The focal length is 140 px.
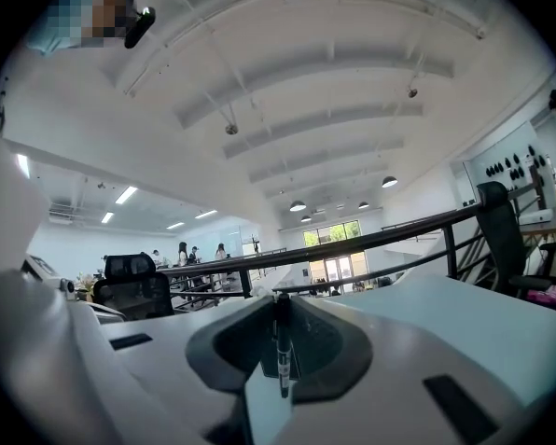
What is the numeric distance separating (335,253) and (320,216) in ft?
20.309

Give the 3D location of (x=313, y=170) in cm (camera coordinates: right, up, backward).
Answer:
(134.1, 196.8, -504.0)

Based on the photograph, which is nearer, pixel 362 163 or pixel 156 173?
pixel 156 173

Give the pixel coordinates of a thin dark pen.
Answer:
(280, 356)

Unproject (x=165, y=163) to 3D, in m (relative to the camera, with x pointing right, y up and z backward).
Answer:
(-1.943, 1.022, -1.979)

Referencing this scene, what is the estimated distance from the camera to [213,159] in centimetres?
329.3

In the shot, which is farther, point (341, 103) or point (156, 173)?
point (341, 103)

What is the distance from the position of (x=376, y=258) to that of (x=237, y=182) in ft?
22.366

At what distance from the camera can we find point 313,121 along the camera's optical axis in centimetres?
310.2

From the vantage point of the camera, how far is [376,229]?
5.737 meters

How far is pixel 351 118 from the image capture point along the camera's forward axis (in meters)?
2.842

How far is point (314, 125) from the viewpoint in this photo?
311.0 cm

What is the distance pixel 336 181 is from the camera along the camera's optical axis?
17.677 feet

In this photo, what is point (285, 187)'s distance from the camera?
587.4 centimetres

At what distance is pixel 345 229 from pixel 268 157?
474.8 centimetres

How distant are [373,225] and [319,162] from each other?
12.947 feet

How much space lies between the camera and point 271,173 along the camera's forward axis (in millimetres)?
4843
